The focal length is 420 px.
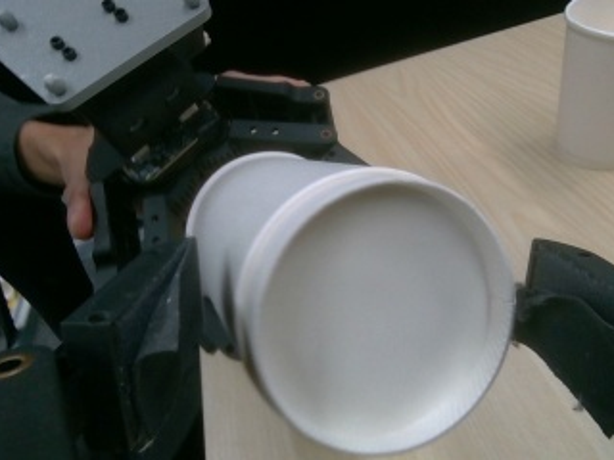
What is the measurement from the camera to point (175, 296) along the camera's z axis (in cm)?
7.9

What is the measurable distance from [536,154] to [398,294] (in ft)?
1.031

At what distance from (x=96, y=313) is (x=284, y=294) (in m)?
0.044

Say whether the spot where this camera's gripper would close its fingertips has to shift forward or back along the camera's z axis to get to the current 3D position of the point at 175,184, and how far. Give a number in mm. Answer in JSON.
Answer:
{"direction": "forward", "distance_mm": 71}

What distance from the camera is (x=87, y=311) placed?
2.57 inches

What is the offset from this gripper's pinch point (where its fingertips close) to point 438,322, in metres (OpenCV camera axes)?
(0.016, 0.014, -0.021)

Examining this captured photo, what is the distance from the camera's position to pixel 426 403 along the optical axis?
92 millimetres

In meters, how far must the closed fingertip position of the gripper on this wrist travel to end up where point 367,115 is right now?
0.344

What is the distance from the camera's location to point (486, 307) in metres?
0.092

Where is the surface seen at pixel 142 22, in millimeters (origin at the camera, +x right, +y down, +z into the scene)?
(-54, -69, 140)

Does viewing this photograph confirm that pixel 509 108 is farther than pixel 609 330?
Yes

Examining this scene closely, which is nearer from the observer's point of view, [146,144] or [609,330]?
[609,330]

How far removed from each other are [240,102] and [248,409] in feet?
0.563

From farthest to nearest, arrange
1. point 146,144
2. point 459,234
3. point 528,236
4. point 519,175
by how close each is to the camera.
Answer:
1. point 519,175
2. point 528,236
3. point 146,144
4. point 459,234

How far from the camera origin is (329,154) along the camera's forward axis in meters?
0.193

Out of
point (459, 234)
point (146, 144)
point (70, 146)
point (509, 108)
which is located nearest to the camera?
point (459, 234)

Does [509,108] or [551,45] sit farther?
[551,45]

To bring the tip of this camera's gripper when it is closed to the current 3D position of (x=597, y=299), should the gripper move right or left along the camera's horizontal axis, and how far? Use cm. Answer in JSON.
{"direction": "right", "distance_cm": 4.0}

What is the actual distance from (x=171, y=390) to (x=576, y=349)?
0.075 m

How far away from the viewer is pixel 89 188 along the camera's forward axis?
182mm

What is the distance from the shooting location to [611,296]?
0.070 m

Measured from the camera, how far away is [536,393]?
0.707ft

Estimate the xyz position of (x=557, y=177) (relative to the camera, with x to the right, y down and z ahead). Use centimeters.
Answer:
(19.5, -4.1, 31.7)

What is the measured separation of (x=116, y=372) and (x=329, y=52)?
61.8cm

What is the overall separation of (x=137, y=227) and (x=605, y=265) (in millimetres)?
175

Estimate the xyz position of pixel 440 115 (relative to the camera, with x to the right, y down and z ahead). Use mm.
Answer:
(131, -112, 403)

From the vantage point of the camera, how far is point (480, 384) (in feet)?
0.297
